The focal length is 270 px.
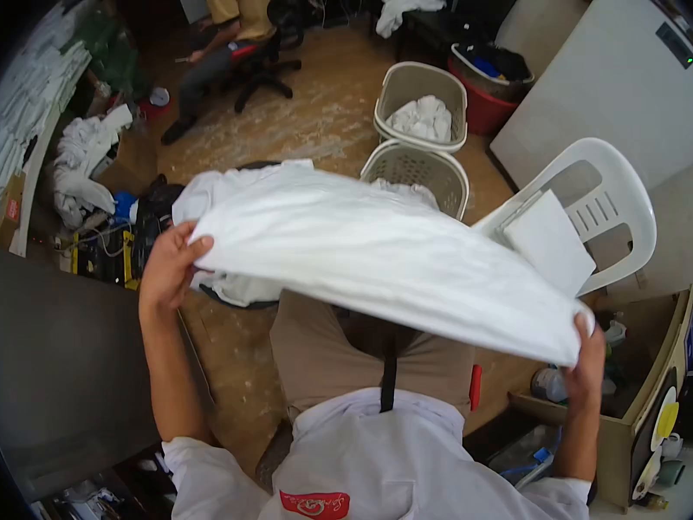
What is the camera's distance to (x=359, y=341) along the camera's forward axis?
0.901 meters

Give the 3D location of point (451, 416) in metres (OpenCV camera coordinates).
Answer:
(0.205, 0.312, 0.435)

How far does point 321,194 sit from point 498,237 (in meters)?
0.455

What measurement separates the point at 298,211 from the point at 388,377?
1.146 ft

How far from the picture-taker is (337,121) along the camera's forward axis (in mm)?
1246

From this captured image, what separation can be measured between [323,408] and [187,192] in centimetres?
66.5

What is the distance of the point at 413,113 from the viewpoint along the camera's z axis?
3.047ft

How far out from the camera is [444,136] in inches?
34.98

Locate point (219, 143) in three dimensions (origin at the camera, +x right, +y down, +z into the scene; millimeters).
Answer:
(-679, -620, 1205)

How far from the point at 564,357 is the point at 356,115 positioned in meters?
1.368

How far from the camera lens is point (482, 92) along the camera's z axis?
93.2 cm

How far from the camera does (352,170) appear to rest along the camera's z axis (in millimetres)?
1157

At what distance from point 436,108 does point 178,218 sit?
1.018 metres

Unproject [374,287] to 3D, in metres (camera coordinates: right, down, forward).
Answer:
(0.028, 0.028, 0.271)

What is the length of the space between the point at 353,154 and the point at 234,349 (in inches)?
39.85

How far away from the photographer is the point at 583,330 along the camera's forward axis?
23.6cm

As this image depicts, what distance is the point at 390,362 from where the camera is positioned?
0.508 metres

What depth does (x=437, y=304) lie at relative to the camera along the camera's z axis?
261 millimetres
